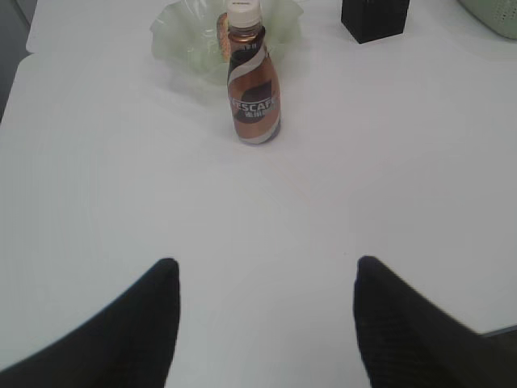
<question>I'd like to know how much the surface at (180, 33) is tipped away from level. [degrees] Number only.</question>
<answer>56</answer>
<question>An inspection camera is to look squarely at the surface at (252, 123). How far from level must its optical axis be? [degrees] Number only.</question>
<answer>0</answer>
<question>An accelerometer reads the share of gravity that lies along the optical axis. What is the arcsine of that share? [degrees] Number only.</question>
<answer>53</answer>
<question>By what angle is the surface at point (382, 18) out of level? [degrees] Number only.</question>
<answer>89</answer>
